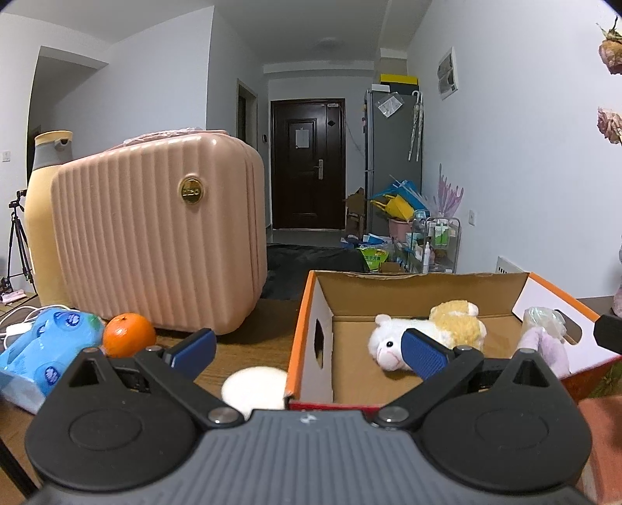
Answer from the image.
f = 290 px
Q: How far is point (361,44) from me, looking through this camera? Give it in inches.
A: About 118.5 in.
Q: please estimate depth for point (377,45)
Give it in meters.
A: About 2.949 m.
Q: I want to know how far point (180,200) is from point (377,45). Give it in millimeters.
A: About 3950 mm.
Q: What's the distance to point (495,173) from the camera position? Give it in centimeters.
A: About 122.5 cm.
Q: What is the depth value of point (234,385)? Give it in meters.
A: About 0.211 m.
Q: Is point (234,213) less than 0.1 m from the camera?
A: No.
